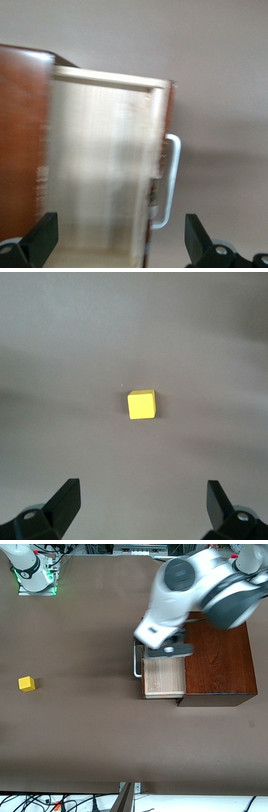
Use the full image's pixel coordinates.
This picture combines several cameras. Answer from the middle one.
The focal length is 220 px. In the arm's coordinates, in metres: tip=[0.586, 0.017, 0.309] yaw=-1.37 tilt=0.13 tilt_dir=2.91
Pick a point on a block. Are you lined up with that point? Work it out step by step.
Block: at (141, 404)
Where the gripper would land: (161, 401)
Gap right in the picture ≈ -0.037 m
Gap up in the picture ≈ 0.003 m
Picture right, in the arm's axes = (cos(yaw), sin(yaw)) = (cos(-1.37), sin(-1.37)) = (0.199, -0.980)
Picture up, in the arm's axes = (-sin(yaw), cos(yaw)) = (0.980, 0.199)
Move = gap right × picture right + gap up × picture up = -0.037 × (0.199, -0.980) + 0.003 × (0.980, 0.199) = (-0.004, 0.037) m
New position = tip + move = (0.586, 0.017) + (-0.004, 0.037) = (0.582, 0.054) m
Distance to move = √((-0.004)² + 0.037²) = 0.037 m
Lined up (within 0.02 m)? 0.037 ≥ 0.02, so no
